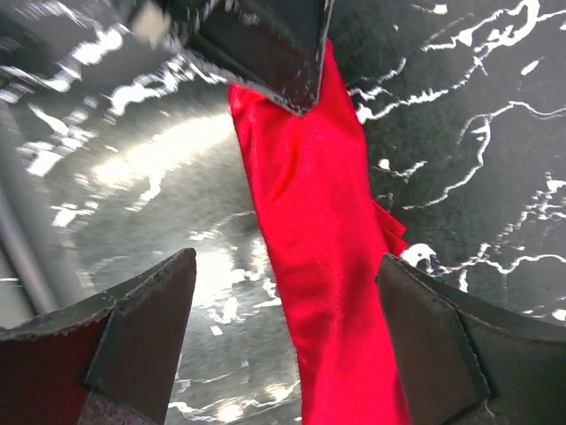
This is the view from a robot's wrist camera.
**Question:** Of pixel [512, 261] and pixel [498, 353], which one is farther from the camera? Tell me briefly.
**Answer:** Comparing how far pixel [498, 353] and pixel [512, 261] are from the camera, the farther is pixel [512, 261].

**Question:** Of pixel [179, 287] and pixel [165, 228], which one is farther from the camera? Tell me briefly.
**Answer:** Comparing how far pixel [165, 228] and pixel [179, 287] are from the camera, the farther is pixel [165, 228].

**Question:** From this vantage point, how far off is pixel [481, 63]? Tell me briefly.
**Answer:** From the viewpoint of this photo, pixel [481, 63] is 0.192 m away.

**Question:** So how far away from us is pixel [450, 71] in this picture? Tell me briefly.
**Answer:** From the viewpoint of this photo, pixel [450, 71] is 0.193 m away.

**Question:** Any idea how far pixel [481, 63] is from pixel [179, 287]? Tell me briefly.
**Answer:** The 3D distance between pixel [481, 63] and pixel [179, 287] comes to 0.197 m.

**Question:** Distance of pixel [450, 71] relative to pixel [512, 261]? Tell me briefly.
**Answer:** The actual distance between pixel [512, 261] and pixel [450, 71] is close to 0.115 m.

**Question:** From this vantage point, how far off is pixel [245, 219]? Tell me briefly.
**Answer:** The camera sees pixel [245, 219] at a depth of 0.206 m.

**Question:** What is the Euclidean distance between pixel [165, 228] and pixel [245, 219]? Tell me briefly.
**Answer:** The actual distance between pixel [165, 228] and pixel [245, 219] is close to 0.049 m.

